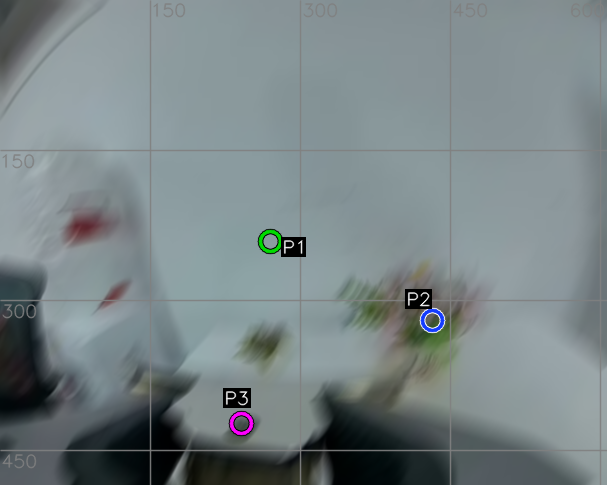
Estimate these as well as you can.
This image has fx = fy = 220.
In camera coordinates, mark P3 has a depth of 0.055 m.
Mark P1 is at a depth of 0.551 m.
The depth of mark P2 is 0.265 m.
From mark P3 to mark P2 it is 0.285 m.
